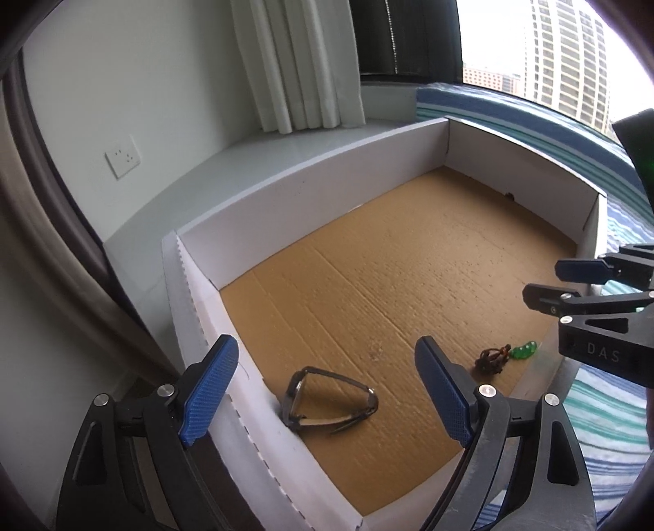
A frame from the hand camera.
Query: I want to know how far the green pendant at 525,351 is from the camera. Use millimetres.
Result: 159
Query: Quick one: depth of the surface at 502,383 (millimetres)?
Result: 153
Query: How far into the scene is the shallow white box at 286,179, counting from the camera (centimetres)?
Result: 24.4
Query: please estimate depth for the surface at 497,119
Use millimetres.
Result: 411
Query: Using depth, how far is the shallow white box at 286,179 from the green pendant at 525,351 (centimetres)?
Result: 28.1
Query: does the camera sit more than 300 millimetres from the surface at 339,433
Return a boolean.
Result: False
